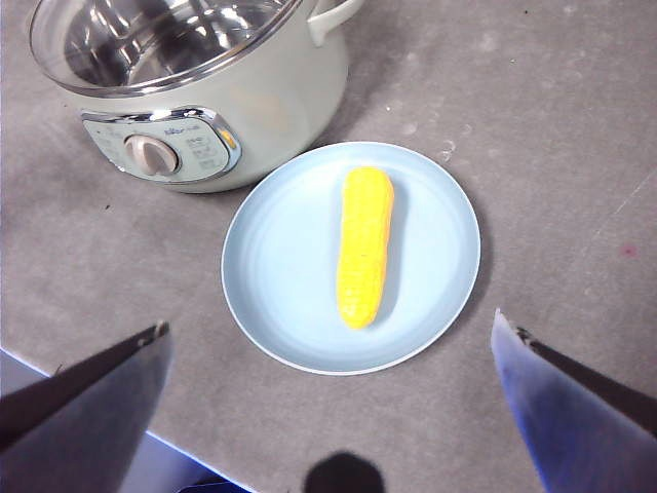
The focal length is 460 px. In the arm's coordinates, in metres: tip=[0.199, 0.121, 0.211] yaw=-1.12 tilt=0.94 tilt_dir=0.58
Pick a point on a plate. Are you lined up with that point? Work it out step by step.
Plate: at (277, 266)
Spot straight below the gripper: (386, 447)
Gap right in the picture ≈ -0.080 m
Gap up in the picture ≈ 0.136 m
Picture right, in the arm's axes = (cos(yaw), sin(yaw)) = (cos(-1.12), sin(-1.12)) = (0.436, -0.900)
Picture up, in the arm's axes = (-sin(yaw), cos(yaw)) = (0.900, 0.436)
Move = gap right × picture right + gap up × picture up = -0.080 × (0.436, -0.900) + 0.136 × (0.900, 0.436) = (0.088, 0.131) m
Goal = tip + move = (0.199, 0.121) + (0.088, 0.131) = (0.287, 0.252) m
Length of the move = √(0.088² + 0.131²) = 0.158 m
Lined up (within 0.02 m)? 0.158 ≥ 0.02, so no
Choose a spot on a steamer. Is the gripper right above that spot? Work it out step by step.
Steamer: at (256, 113)
Spot straight below the gripper: (386, 447)
Gap right in the picture ≈ -0.079 m
Gap up in the picture ≈ 0.222 m
Picture right, in the arm's axes = (cos(yaw), sin(yaw)) = (cos(-1.12), sin(-1.12)) = (0.436, -0.900)
Picture up, in the arm's axes = (-sin(yaw), cos(yaw)) = (0.900, 0.436)
Move = gap right × picture right + gap up × picture up = -0.079 × (0.436, -0.900) + 0.222 × (0.900, 0.436) = (0.165, 0.168) m
Goal = tip + move = (0.199, 0.121) + (0.165, 0.168) = (0.364, 0.289) m
Length of the move = √(0.165² + 0.168²) = 0.235 m
Lined up (within 0.02 m)? 0.235 ≥ 0.02, so no
